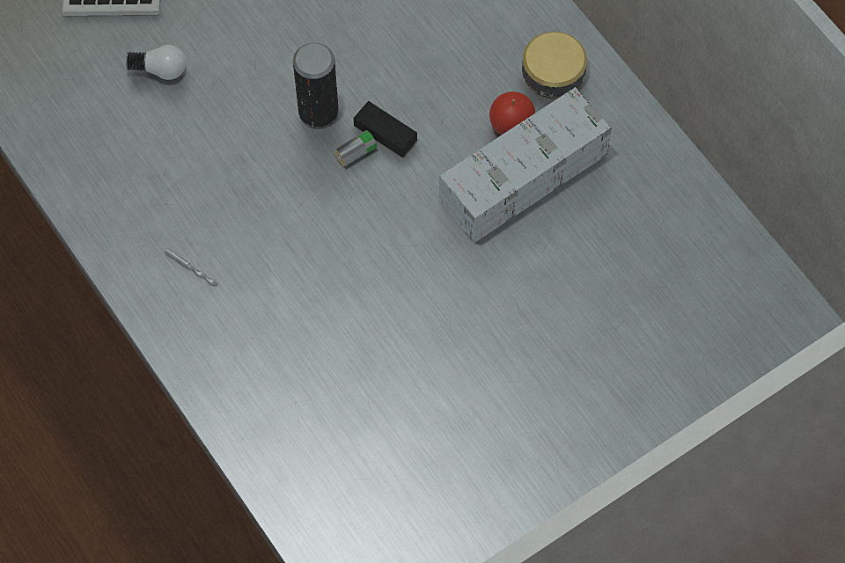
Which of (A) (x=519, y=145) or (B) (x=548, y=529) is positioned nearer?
(B) (x=548, y=529)

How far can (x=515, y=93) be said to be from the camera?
2.75 metres

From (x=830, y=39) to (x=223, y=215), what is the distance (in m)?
0.81

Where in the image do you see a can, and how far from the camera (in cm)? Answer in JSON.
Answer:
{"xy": [554, 63], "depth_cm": 279.1}

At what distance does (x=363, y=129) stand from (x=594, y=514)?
3.130 ft

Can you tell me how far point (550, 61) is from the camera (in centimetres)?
279.3

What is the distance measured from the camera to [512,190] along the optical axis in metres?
2.67

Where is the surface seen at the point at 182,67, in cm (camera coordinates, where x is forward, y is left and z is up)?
(279.9, 31.7, 28.3)

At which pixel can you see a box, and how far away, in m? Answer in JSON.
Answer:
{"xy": [524, 164], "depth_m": 2.685}

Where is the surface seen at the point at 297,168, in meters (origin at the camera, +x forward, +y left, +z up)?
(2.765, 0.164, 0.147)

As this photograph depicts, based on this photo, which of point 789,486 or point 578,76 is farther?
point 578,76

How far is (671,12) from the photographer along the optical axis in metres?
3.04

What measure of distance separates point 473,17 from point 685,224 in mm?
413

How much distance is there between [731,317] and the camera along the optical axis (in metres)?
2.67

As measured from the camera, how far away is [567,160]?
2.70m

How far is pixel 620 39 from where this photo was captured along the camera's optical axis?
3.26 metres

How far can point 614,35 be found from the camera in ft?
10.72

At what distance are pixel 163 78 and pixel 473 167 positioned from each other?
0.45 meters

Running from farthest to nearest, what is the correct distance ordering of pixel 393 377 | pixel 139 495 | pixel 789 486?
pixel 139 495 > pixel 393 377 > pixel 789 486
